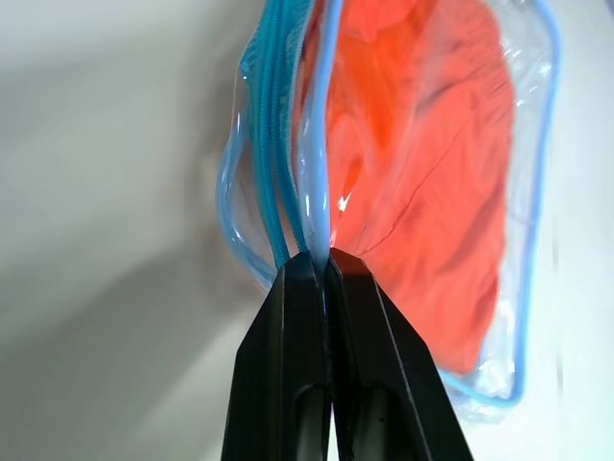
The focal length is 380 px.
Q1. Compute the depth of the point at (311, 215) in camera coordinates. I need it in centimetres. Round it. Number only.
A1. 9

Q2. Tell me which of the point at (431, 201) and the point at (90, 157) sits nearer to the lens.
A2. point at (90, 157)

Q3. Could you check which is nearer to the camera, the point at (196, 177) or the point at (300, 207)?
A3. point at (300, 207)

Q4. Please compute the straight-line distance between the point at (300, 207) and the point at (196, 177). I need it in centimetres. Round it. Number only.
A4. 4

